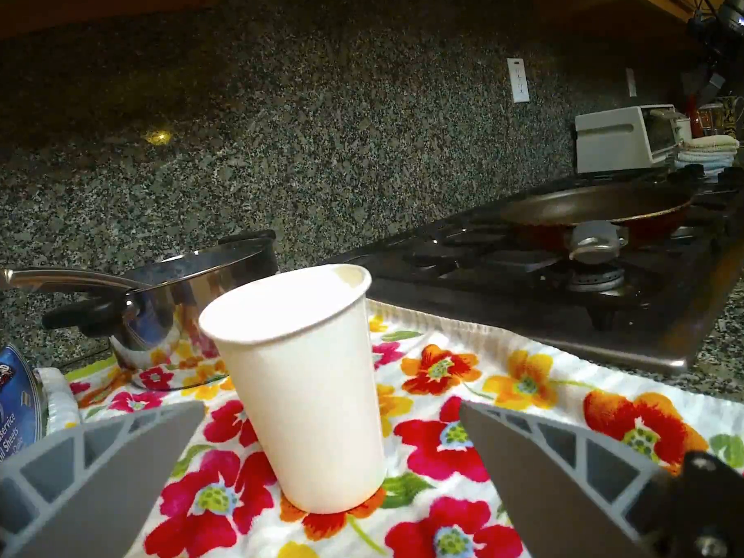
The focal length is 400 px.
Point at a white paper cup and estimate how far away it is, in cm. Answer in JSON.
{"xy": [291, 333], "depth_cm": 14.8}
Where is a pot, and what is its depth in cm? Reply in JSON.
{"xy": [146, 311], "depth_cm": 33.4}
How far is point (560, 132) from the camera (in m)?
1.070
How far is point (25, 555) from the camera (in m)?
0.053
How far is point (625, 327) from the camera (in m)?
0.275
